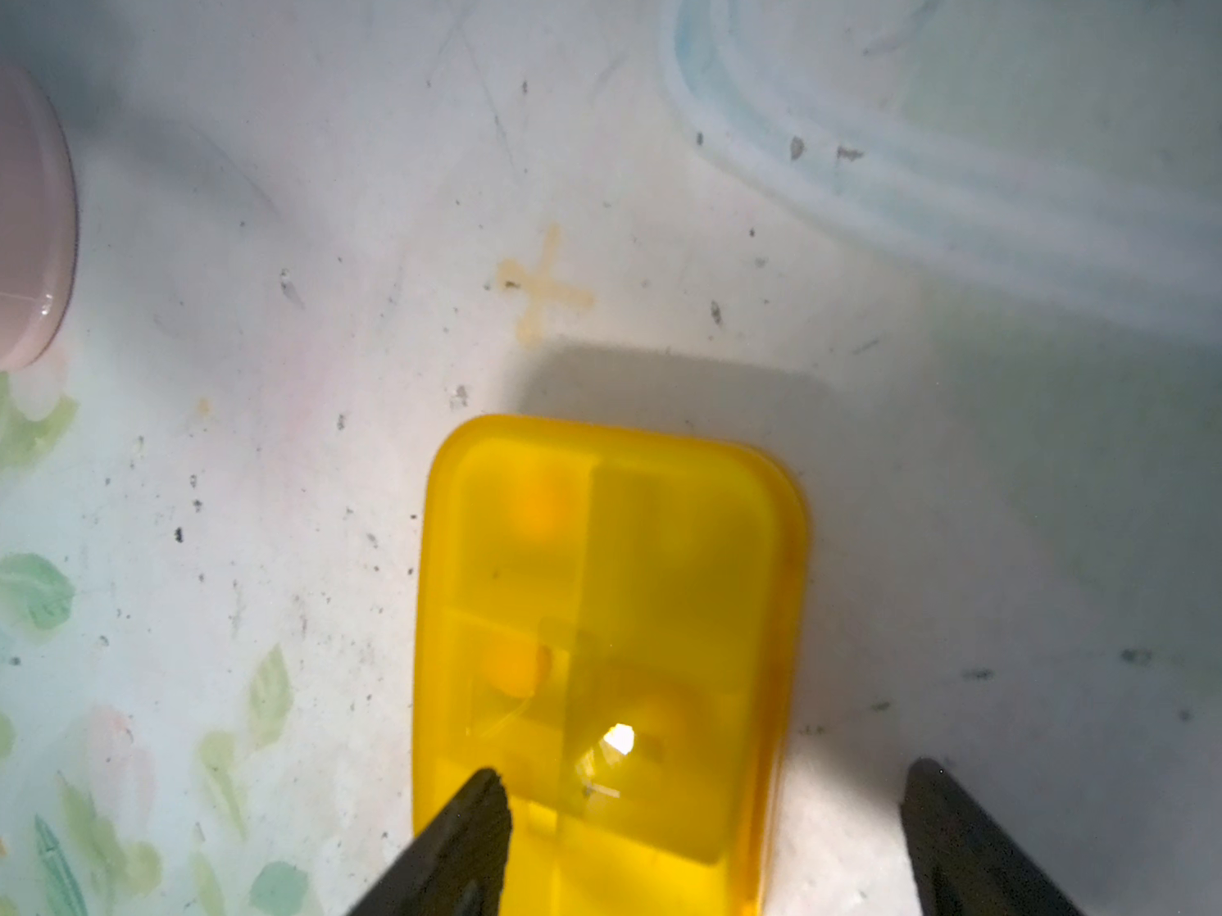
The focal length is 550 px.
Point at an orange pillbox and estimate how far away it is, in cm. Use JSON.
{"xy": [606, 574], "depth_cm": 10.2}
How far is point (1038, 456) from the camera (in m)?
0.090
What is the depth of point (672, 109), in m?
0.106
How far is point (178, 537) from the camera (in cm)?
16.3
